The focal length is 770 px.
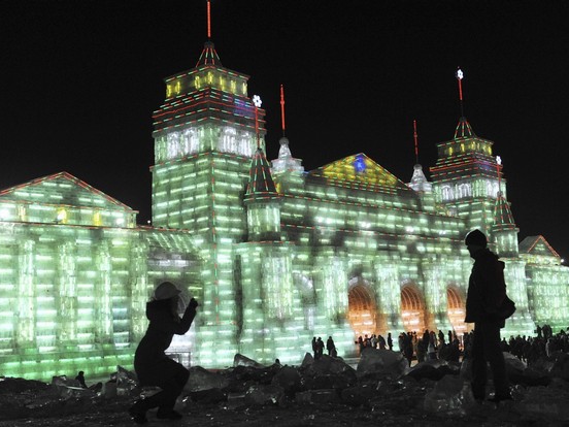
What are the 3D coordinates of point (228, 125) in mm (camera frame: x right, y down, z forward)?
(-3373, -5291, 46424)

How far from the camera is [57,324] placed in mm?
37094

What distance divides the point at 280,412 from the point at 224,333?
110ft

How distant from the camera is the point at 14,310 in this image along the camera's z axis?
35478 millimetres

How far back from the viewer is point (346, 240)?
52.6 m

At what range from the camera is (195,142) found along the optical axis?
153 ft

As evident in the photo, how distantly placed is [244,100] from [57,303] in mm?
17729

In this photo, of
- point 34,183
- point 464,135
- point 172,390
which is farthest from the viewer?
point 464,135

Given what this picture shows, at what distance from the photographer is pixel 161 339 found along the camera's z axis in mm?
9292

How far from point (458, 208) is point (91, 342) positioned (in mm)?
38193

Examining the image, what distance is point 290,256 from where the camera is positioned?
45416 millimetres

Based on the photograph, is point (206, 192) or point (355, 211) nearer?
point (206, 192)

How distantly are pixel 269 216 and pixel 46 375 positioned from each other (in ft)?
51.6

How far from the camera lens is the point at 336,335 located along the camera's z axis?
48772 millimetres

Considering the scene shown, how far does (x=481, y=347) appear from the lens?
10.1 meters

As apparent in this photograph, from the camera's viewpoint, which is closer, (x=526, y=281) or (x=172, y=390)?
(x=172, y=390)

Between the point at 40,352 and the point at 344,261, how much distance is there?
22005 mm

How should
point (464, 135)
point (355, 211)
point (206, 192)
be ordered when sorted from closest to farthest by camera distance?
point (206, 192) → point (355, 211) → point (464, 135)

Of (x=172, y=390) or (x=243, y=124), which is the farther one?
(x=243, y=124)

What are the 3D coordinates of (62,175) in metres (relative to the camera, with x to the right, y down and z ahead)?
(-11.17, -1.89, 38.78)

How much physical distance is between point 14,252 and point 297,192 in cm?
2072

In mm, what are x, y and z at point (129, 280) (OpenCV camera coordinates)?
(-8123, 3481, 40417)

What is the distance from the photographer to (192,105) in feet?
153
